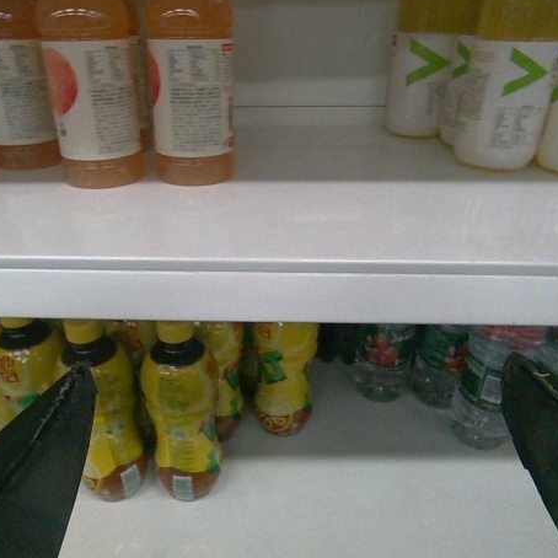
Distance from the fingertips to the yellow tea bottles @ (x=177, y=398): 320 mm.
